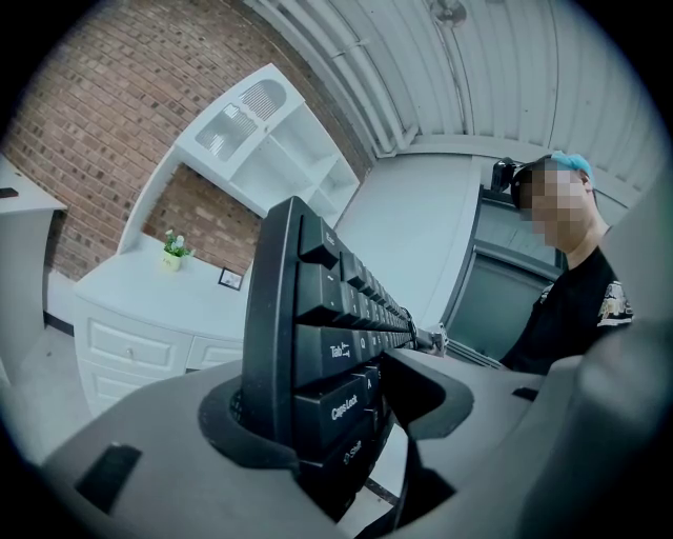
the point at (267, 242) range from camera: 0.079 m
the point at (210, 198)/the keyboard at (305, 306) closer to camera: The keyboard at (305, 306)
distance from camera to the point at (256, 271): 0.074 m
